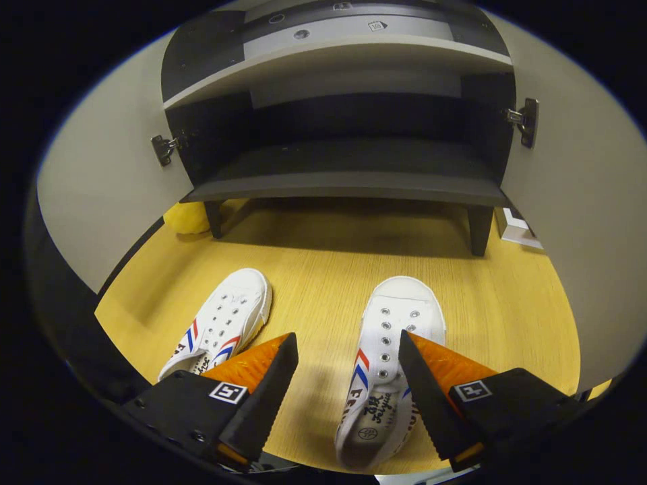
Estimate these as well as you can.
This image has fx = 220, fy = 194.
> depth of point <366, 141>
about 34.1 centimetres
> Is it more than 9 centimetres from the camera to point <457, 344>?
yes
> Say the depth of point <517, 183>.
about 13.8 centimetres
> Work out how far point <324, 355> is from the camera's viewpoint.
about 20.2 centimetres
> Does point <414, 264> or point <329, 356> sit farther from the camera?
point <414, 264>
> Is the camera more than 70 centimetres away from point <317, 149>?
no
> What distance is there between point <414, 264> and point <457, 344>?
about 13.6 centimetres
